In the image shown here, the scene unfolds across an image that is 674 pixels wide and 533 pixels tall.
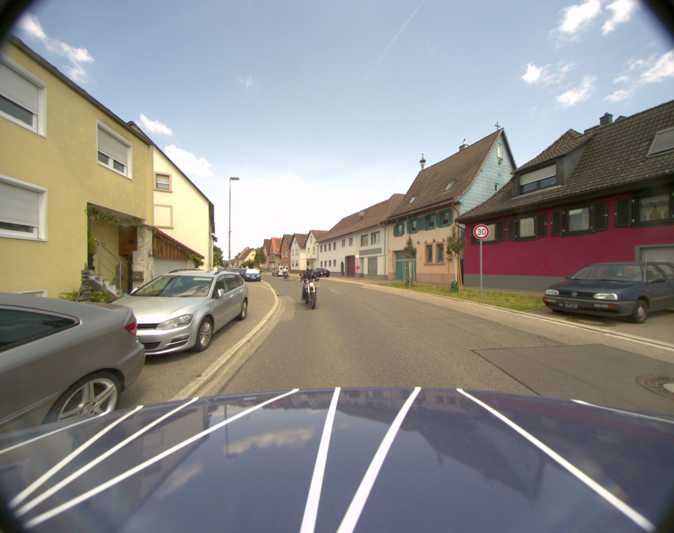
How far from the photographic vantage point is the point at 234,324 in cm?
684

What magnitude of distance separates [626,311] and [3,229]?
1428cm

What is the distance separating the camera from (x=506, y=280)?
1348 centimetres

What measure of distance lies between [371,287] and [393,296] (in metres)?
5.39

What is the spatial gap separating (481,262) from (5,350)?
17484mm

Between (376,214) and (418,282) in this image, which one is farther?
(376,214)

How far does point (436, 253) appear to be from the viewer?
1839 cm

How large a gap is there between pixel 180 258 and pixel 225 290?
9602 mm

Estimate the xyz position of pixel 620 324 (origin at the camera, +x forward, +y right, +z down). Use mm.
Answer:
(5899, 7032, 1389)

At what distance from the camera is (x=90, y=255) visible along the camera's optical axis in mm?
7591

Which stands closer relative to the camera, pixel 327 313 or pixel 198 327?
pixel 198 327

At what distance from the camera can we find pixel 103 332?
7.76 ft

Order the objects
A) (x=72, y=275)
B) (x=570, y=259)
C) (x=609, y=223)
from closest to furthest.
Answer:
(x=72, y=275) → (x=609, y=223) → (x=570, y=259)

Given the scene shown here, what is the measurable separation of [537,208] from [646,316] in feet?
24.7

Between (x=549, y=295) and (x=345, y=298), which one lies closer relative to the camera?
(x=549, y=295)

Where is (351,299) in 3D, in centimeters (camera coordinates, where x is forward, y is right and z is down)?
(1200, 65, 154)

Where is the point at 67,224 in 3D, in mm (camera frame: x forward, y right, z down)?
(6816, -7809, -1269)

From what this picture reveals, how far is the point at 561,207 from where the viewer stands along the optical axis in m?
10.9

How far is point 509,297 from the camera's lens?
10.7m

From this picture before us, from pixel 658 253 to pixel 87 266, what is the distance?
19.7m

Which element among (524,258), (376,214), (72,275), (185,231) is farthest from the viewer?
(376,214)

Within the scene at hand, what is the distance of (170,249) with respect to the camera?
12385 mm

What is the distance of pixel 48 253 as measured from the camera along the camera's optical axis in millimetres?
6349
